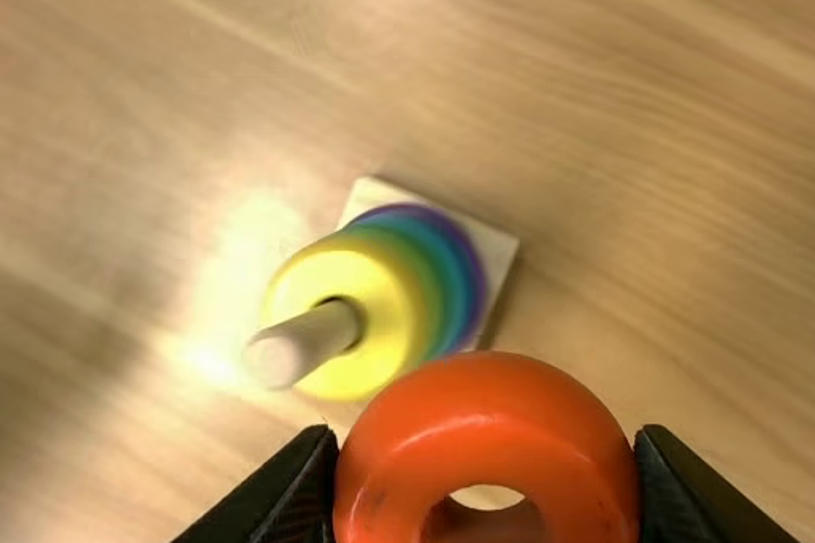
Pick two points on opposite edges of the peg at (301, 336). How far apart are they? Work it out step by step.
Physical span: about 1.3 cm
Edges: (290, 318), (321, 366)
Span in pixels = sqrt((321 - 290)^2 + (366 - 318)^2) = 57 px
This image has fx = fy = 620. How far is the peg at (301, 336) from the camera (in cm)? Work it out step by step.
Depth = focal length * physical span / span in pixels = 620 * 1.3 / 57 = 14.1 cm
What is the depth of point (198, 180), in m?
0.32
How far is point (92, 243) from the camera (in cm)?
32.1
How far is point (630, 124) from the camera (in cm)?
31.1
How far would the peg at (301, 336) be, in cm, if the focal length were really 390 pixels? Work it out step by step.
Depth = focal length * physical span / span in pixels = 390 * 1.3 / 57 = 8.9 cm
